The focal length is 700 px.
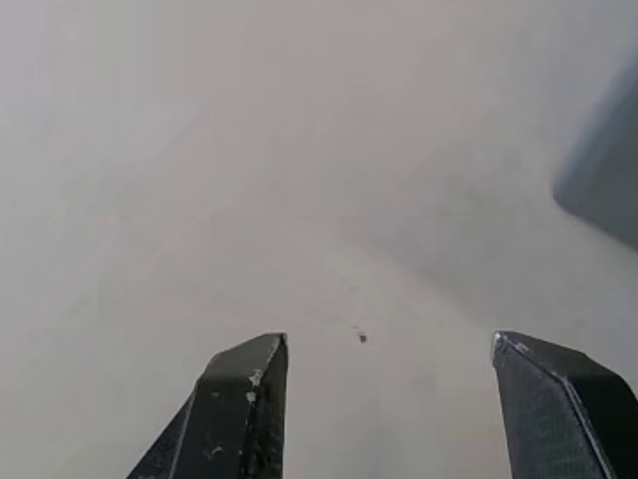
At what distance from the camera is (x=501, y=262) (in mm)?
135

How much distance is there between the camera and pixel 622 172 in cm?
11.7

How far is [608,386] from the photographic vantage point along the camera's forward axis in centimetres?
7.2

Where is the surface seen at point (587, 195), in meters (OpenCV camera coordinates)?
(0.049, -0.008, 0.128)

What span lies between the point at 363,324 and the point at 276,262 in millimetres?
21

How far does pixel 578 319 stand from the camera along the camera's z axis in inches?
5.11

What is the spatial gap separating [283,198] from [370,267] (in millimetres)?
23

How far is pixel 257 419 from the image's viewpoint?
0.07 meters

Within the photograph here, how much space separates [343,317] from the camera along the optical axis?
0.13m

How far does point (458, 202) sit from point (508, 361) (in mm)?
55

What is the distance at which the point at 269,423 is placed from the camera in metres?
0.08

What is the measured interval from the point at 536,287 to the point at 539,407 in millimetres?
58

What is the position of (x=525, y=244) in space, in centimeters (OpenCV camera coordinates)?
(4.1, 0.1, 13.6)

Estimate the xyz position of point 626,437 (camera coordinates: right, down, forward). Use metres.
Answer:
(0.030, 0.019, 0.065)

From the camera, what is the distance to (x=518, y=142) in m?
0.14

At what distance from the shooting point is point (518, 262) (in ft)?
0.44
